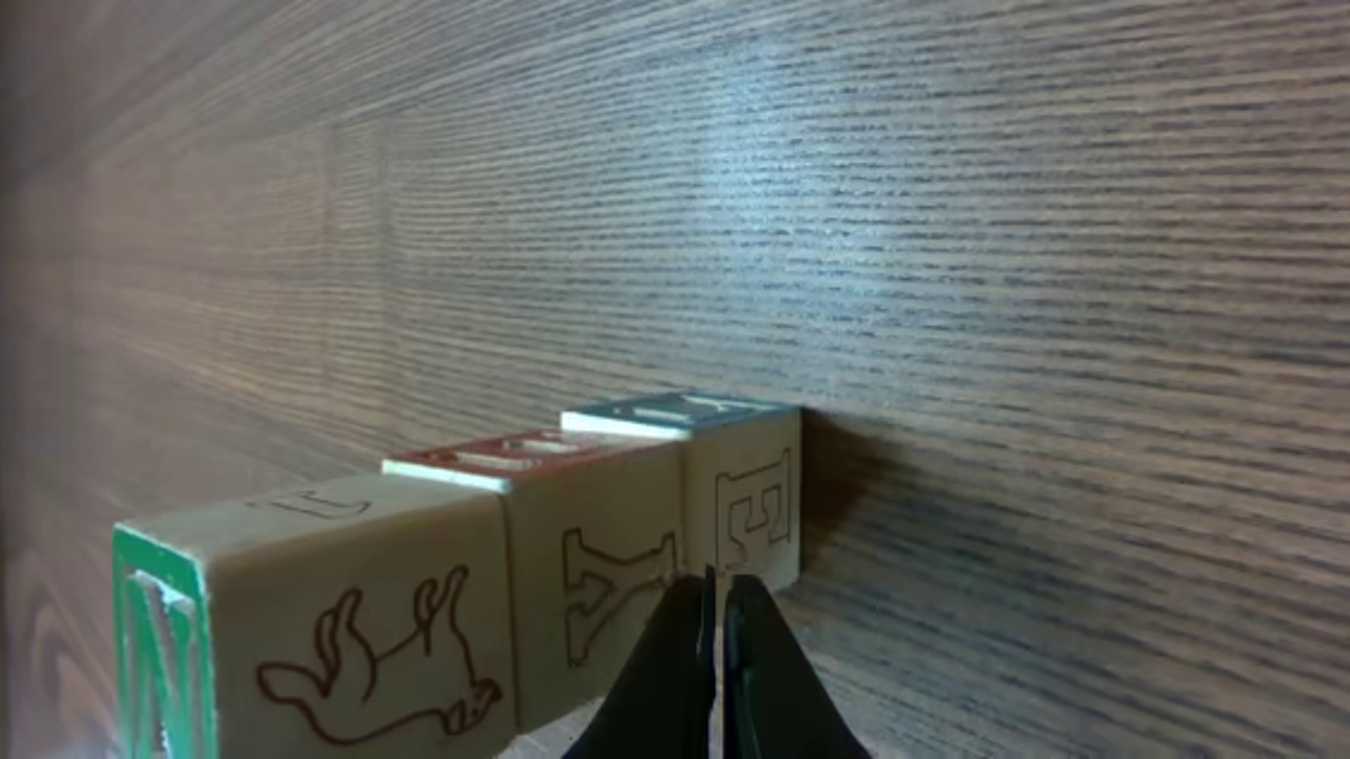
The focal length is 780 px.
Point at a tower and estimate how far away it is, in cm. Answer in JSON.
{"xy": [489, 580], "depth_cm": 8.3}
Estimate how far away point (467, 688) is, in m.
0.08
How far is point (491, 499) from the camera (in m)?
0.08
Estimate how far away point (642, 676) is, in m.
0.07
